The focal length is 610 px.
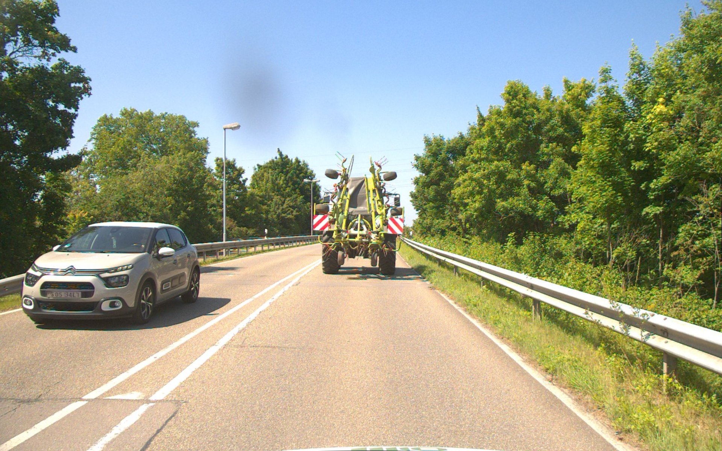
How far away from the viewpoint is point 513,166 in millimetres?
30231

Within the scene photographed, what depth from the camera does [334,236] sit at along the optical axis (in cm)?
1692

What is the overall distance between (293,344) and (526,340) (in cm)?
292

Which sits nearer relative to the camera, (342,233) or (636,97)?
(342,233)

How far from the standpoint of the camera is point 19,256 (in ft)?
70.3

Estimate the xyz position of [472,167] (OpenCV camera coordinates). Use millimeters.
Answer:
(5857, -2858, 33689)

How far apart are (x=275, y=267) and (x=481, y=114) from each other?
57.1 ft

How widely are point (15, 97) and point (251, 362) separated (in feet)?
57.2

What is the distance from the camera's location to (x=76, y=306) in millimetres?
9276

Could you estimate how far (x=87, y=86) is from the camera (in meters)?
20.4

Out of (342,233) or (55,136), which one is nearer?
(342,233)

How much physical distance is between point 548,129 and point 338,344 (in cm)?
2167

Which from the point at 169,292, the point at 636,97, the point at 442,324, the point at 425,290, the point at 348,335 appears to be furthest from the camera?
the point at 636,97

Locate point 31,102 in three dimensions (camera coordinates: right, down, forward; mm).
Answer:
(-9874, -3370, 17892)

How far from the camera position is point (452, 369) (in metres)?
6.49

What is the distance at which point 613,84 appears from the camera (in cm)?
2044

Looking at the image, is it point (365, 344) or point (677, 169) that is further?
point (677, 169)

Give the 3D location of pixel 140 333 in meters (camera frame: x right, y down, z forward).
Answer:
(-3.11, 1.47, 8.35)

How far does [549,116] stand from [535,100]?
1416 mm

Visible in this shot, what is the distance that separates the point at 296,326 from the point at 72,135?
13.4 meters

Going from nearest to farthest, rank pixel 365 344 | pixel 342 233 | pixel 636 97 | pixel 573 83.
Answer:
pixel 365 344 < pixel 342 233 < pixel 636 97 < pixel 573 83

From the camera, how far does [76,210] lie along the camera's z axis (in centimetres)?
2904

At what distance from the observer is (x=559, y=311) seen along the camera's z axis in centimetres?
946
